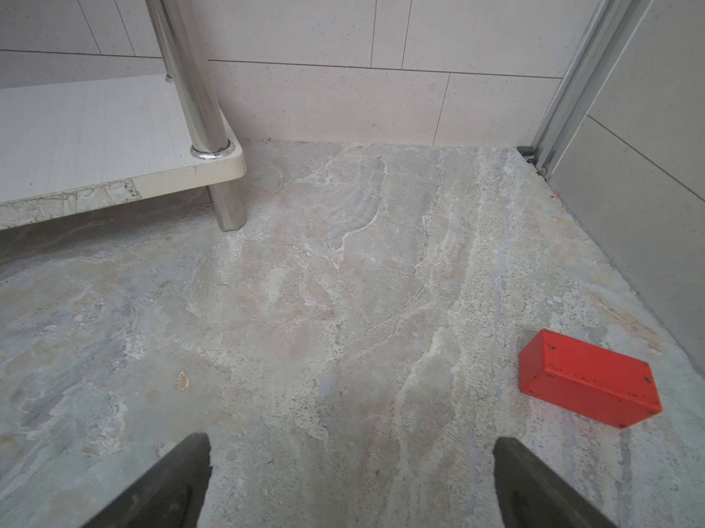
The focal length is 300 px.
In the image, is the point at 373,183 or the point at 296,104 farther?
the point at 296,104

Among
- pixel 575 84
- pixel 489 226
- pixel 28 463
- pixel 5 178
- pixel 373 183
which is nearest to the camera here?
pixel 28 463

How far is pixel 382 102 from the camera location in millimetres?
394

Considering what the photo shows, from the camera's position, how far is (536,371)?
0.552 ft

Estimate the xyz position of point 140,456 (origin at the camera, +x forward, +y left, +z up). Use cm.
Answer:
(14.9, 11.0, -9.4)

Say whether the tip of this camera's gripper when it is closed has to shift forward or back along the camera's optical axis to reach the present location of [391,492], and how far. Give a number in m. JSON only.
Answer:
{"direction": "forward", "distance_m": 0.051}

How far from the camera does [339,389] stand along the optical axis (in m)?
0.178

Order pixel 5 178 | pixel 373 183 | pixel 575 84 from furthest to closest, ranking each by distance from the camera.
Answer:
pixel 575 84 → pixel 373 183 → pixel 5 178

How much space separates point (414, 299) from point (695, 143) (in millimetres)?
260

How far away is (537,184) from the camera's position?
1.153ft

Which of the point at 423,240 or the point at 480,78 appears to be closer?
the point at 423,240

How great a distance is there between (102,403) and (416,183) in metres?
0.317

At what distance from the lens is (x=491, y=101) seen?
1.297ft

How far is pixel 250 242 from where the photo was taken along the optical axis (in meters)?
0.261

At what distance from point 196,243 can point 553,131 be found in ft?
1.459

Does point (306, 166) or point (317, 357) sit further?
point (306, 166)

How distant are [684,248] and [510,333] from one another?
17.1cm

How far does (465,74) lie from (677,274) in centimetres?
29.0

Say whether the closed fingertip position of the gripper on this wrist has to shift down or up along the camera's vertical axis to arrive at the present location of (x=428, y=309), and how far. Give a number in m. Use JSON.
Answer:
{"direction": "up", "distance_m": 0.023}

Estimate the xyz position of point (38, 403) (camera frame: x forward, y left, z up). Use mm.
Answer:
(165, 181, -74)

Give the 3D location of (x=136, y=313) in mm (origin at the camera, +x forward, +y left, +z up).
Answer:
(208, 153, -33)

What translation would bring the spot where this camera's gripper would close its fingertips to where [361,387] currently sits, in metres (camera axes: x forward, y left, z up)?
(0.087, -0.006, -0.016)

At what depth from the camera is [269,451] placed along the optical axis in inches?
6.05

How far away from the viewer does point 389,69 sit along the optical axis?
37.1 cm

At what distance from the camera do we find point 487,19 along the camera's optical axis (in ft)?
1.125

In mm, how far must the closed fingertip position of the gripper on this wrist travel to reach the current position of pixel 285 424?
85

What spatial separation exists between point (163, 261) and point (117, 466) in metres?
0.141
